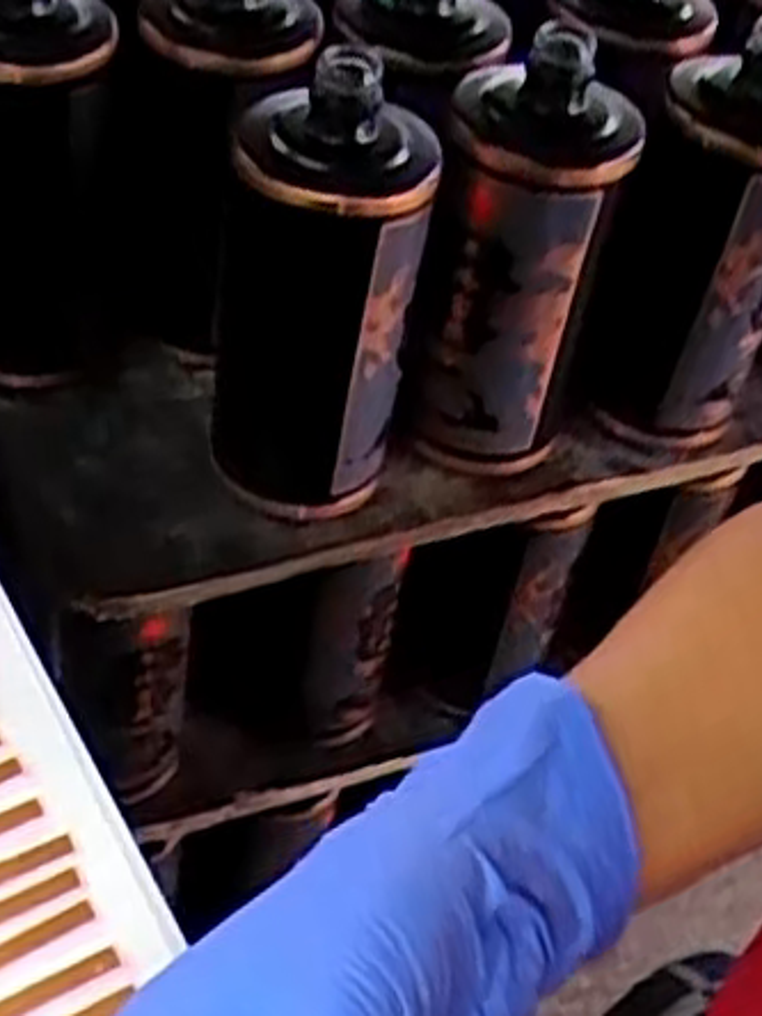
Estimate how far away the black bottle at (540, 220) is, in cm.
61.9
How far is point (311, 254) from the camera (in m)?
0.550
